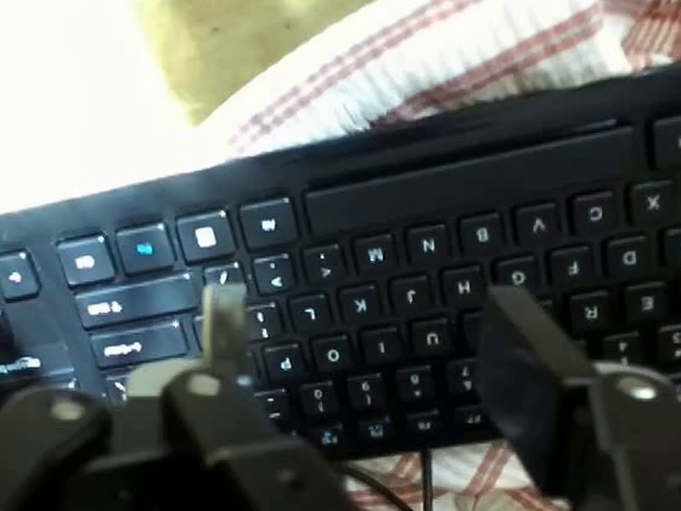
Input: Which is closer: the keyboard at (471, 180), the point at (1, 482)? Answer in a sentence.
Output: Comparing how far the keyboard at (471, 180) and the point at (1, 482) are from the camera, the nearer is the point at (1, 482).
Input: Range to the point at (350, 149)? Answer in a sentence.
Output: Measured from the camera, the point at (350, 149) is 31.6 centimetres away.
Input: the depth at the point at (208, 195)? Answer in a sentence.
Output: The distance from the camera to the point at (208, 195) is 32.1 centimetres.
